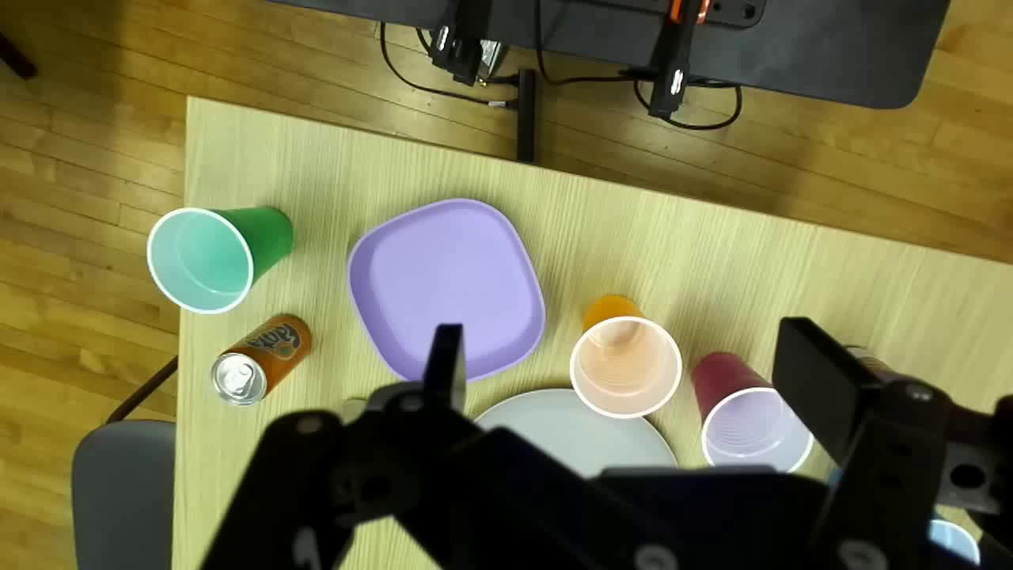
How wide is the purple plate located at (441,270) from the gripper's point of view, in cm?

18.3

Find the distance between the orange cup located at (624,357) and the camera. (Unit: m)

0.592

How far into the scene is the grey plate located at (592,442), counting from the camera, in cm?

63.3

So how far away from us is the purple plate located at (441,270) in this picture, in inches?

23.6

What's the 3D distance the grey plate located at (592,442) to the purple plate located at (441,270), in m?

0.249

